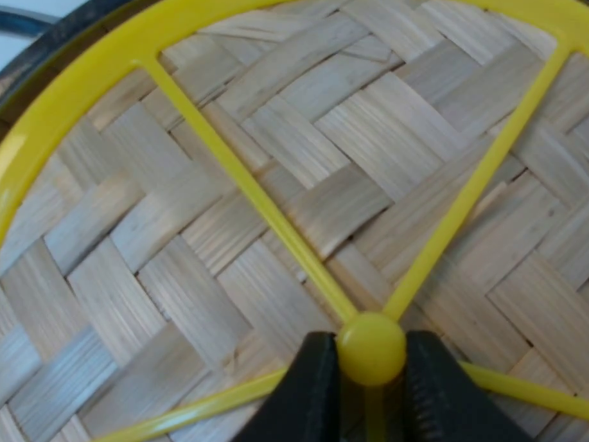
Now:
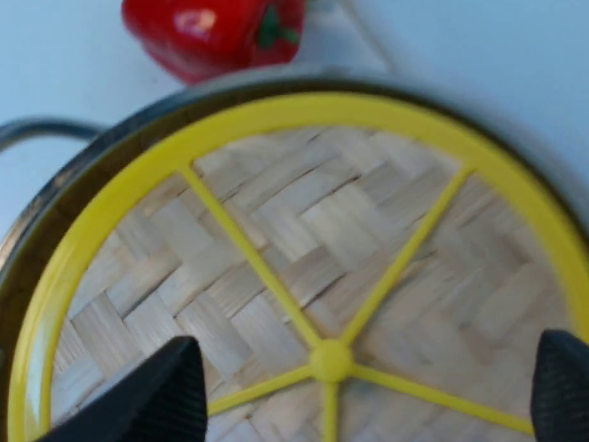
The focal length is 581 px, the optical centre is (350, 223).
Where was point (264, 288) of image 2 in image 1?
[266, 229]
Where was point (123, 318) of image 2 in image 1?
[65, 276]
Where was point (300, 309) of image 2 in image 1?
[321, 262]
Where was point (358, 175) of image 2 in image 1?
[401, 60]
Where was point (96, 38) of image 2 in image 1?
out of view
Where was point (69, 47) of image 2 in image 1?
out of view
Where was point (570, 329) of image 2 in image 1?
out of view
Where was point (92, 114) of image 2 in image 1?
hidden
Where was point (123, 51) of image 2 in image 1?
out of view
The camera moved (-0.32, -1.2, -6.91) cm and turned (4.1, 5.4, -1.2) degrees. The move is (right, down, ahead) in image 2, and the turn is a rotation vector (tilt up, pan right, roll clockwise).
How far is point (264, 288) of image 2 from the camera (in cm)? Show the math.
In image 1: (266, 229)
Lens distortion: small
With the camera's turn undone = (266, 229) rotated by (-4.1, -5.4, 1.2) degrees = (208, 269)
Shift in x = 208 - 264 = -56 px
Pixels from centre = 208 - 350 = -142 px
Depth = (focal length · move right - pixels from centre · move ahead) / shift = (581 · (-0.32) - (-142) · (-6.91)) / (-56) = (-185.92 - 981.22) / (-56) = -1167.14 / (-56) = 20.8 cm
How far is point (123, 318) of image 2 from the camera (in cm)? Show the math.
In image 1: (65, 276)
Lens distortion: small
With the camera's turn undone = (65, 276) rotated by (-4.1, -5.4, 1.2) degrees = (-11, 315)
Shift in x = -11 - 123 = -134 px
Pixels from centre = -11 - 350 = -361 px
Depth = (focal length · move right - pixels from centre · move ahead) / shift = (581 · (-0.32) - (-361) · (-6.91)) / (-134) = (-185.92 - 2494.51) / (-134) = -2680.43 / (-134) = 20.0 cm
